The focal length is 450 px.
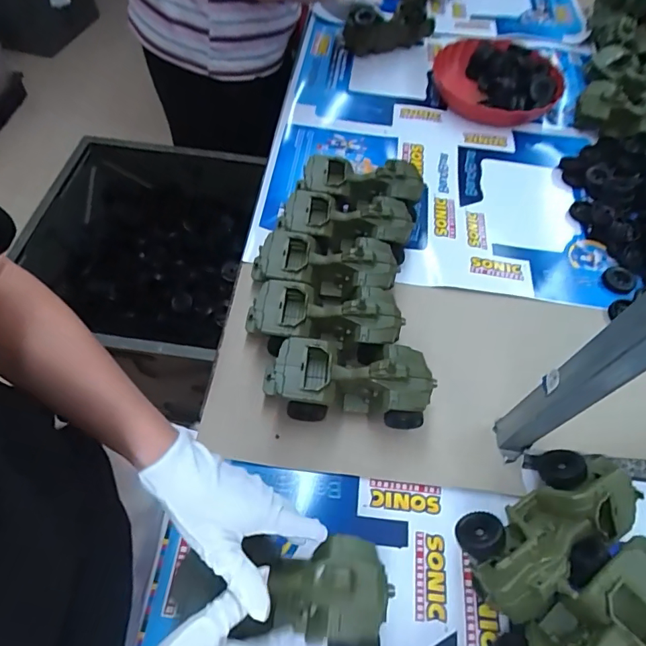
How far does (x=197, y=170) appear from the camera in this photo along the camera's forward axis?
893 millimetres

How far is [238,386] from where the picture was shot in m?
0.563

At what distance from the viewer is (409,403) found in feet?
1.625

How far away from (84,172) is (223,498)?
77.6cm

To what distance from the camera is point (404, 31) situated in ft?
2.942

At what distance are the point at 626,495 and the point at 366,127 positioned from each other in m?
0.696

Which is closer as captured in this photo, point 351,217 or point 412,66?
point 351,217

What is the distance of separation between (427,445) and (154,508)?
31.1 centimetres

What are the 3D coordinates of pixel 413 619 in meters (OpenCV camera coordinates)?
(0.089, 0.289, 0.444)

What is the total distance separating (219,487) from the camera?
337 millimetres

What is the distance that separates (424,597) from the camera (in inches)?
17.86

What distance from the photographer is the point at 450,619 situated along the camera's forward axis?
0.445 metres

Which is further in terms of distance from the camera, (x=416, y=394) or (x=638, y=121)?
(x=638, y=121)

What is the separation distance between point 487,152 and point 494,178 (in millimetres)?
59

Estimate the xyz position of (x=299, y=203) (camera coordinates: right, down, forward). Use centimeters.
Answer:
(-3.4, -16.9, 64.1)

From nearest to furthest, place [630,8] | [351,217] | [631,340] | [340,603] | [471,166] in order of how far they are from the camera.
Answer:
[631,340], [340,603], [351,217], [471,166], [630,8]

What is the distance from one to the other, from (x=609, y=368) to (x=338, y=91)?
0.809 metres

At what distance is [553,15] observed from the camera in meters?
1.122

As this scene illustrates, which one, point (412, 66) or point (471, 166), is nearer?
point (471, 166)

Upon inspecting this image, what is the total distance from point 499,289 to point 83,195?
770mm

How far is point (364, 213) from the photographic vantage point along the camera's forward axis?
631mm

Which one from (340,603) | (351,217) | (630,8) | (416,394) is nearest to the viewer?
(340,603)

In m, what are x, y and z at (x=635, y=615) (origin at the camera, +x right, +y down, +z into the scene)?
(0.265, 0.248, 0.385)
